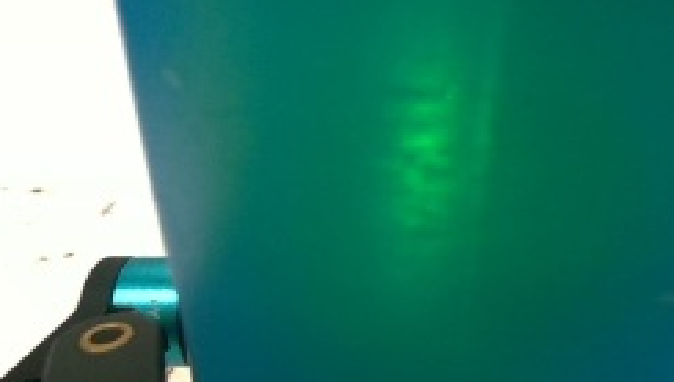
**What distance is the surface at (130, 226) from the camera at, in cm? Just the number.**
21.2

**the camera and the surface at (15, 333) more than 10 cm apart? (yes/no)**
Yes

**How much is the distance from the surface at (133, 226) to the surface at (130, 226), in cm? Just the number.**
0.1

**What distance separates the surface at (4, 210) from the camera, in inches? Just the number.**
8.7

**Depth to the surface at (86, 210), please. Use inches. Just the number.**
8.7

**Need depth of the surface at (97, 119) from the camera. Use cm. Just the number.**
26.7

